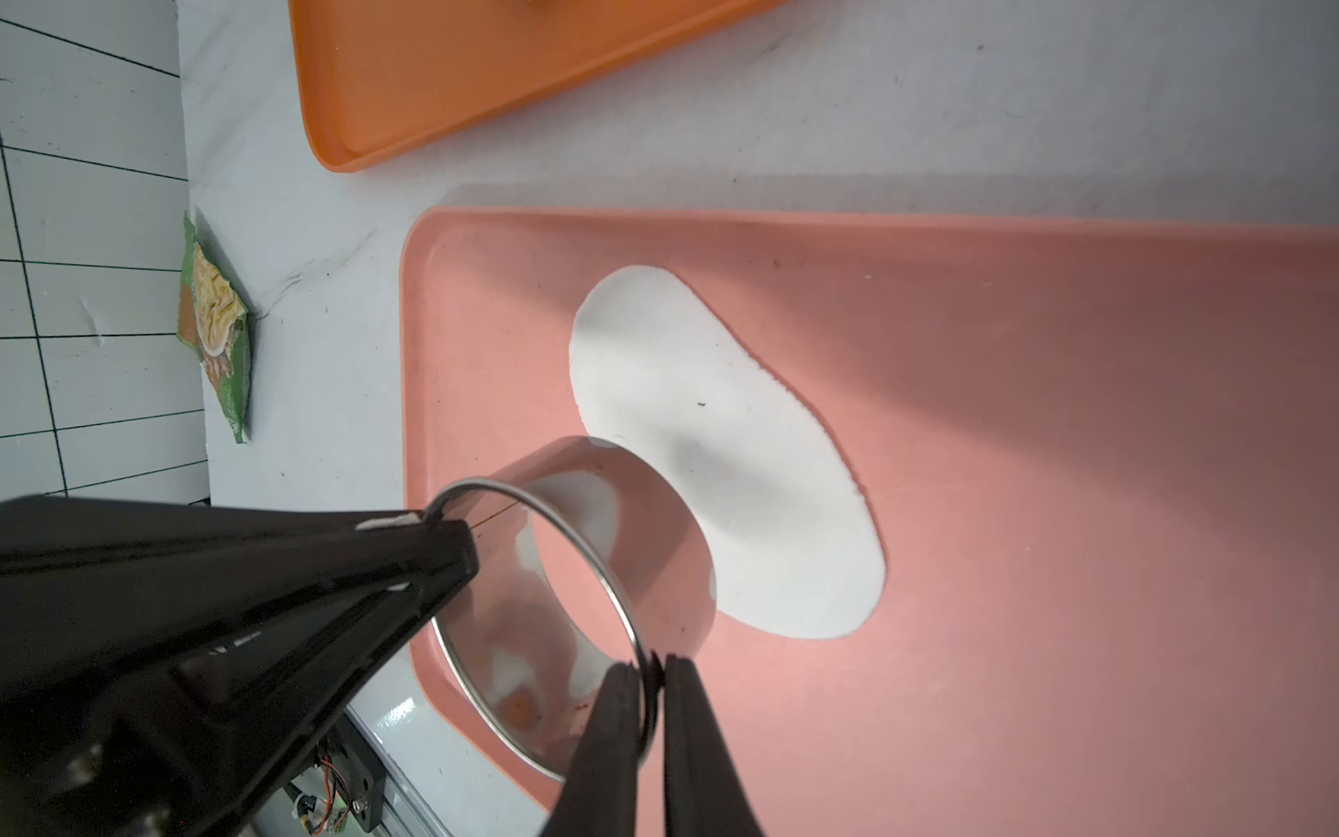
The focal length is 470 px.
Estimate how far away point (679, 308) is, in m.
0.173
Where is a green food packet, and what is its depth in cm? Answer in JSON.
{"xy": [211, 312], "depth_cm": 41.2}
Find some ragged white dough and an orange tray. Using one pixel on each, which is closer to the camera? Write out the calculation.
Ragged white dough: pixel (671, 390), depth ≈ 17.9 cm
Orange tray: pixel (406, 68), depth ≈ 23.7 cm
Compare the depths: 17.9 < 23.7
Answer: ragged white dough
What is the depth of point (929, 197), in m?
0.129
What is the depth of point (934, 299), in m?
0.131
